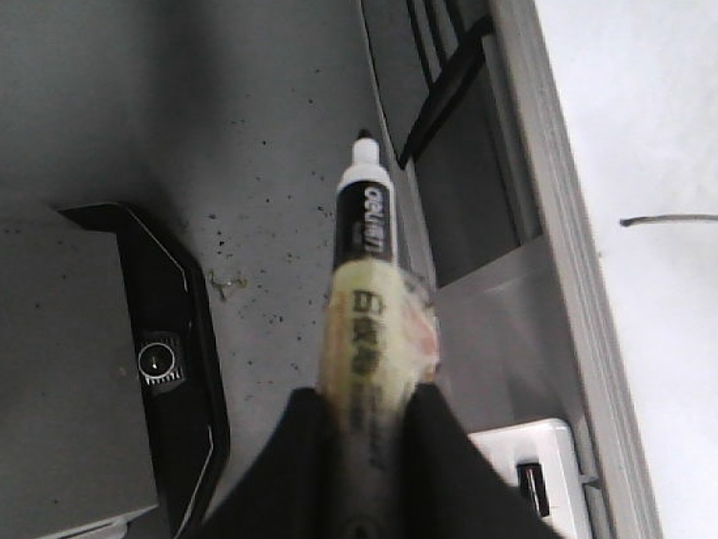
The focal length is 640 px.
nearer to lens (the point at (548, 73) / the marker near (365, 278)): marker near (365, 278)
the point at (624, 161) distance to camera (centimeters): 26
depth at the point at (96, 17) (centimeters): 115
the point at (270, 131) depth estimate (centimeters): 113
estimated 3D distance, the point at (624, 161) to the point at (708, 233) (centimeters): 4
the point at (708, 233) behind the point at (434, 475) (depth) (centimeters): 16
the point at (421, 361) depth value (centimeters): 13
